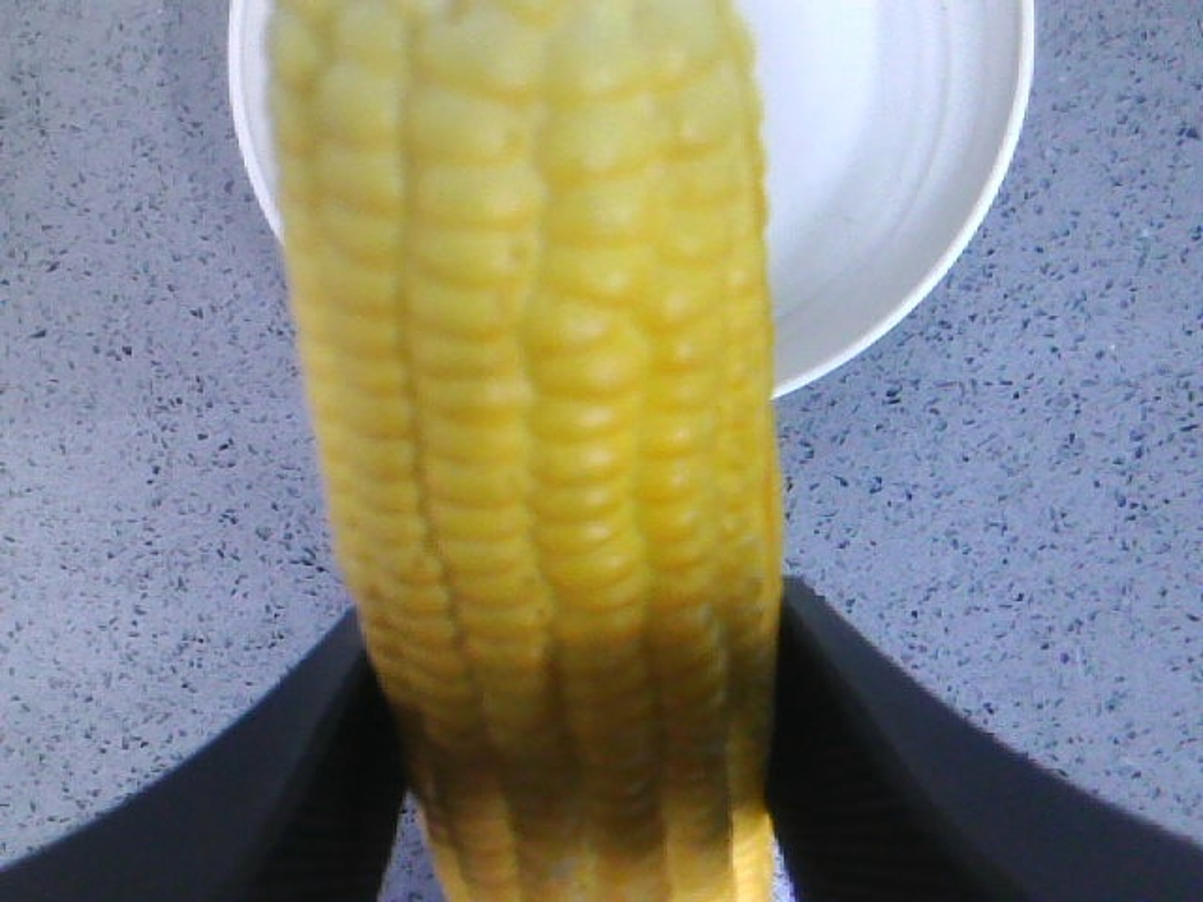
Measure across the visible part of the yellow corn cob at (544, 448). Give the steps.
Real span ≈ 4.3 cm
Edges: (321, 461), (773, 436)
Span in pixels = √((773 − 321)² + (461 − 436)²) = 453 px
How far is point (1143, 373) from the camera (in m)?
0.24
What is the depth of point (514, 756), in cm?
9.1
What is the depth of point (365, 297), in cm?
7.4
